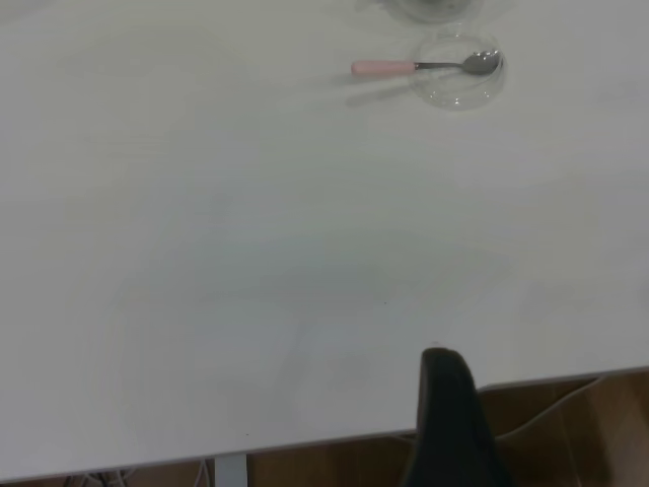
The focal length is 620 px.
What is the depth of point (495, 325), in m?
0.483
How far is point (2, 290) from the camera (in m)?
0.510
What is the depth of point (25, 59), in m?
0.607
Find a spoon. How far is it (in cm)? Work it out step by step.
Location: (481, 63)
Edges: (352, 73), (500, 61)
Size in pixels = sqrt((500 - 352)**2 + (73 - 61)**2) = 148 px
True size ~ 13.6 cm
Distance from the camera = focal length * true size / size in pixels = 620 * 13.6 / 148 = 57.0 cm
